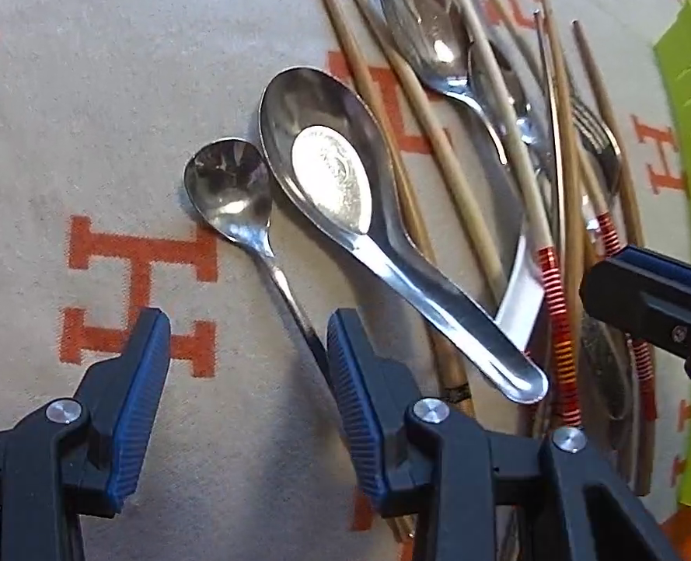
Prompt: What's the camera depth reading for the spot at pixel <155, 125> (cm)? Digits only.
Response: 14.0

Prompt: which one is more distant the spot at pixel <162, 216> or the spot at pixel <415, 181>
Response: spot at pixel <415, 181>

Prompt: I'd like the distance from the camera to the spot at pixel <117, 279>. (in cm) Digits only.
Response: 13.0

Prompt: I want to know how far the spot at pixel <125, 26> is from the camera. (in cm) Digits only.
Response: 14.2

Prompt: please estimate depth for the spot at pixel <243, 78>
(in cm) Digits only.
Response: 15.3

